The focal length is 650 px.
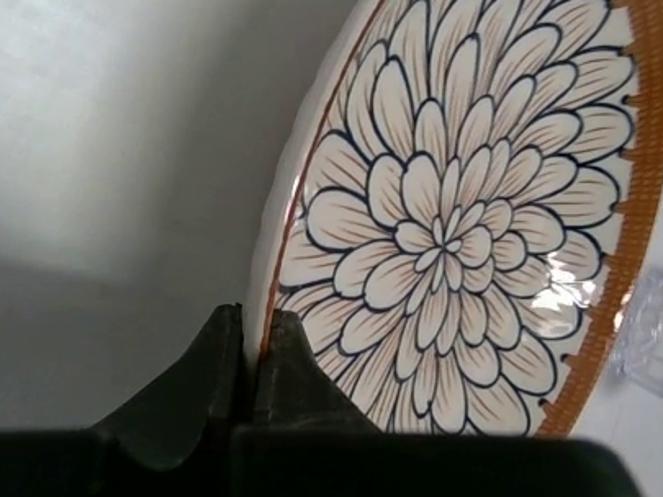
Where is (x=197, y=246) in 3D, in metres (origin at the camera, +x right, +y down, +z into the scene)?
(-0.032, -0.001, 0.151)

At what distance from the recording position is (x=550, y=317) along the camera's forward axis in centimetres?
25.0

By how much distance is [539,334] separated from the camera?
0.814 feet

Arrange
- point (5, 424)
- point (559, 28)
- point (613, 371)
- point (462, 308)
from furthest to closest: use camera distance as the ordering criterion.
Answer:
point (613, 371) > point (462, 308) > point (559, 28) > point (5, 424)

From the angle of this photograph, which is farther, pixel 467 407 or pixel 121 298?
pixel 467 407

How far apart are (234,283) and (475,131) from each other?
0.089 metres

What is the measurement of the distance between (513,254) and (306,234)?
10.6 centimetres

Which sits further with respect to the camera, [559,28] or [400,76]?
[559,28]

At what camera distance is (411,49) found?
0.536ft

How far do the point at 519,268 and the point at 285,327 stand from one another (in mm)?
137

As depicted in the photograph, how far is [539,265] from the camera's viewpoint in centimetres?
24.4

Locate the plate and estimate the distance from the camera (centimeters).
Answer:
(477, 180), 20.8 centimeters

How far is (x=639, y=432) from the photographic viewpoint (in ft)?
1.581

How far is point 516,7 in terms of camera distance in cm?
18.6

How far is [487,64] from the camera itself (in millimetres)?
190

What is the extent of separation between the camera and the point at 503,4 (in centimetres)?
18.2

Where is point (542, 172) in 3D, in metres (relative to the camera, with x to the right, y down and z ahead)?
(0.073, -0.027, 0.230)

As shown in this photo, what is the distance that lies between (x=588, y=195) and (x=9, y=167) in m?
0.201
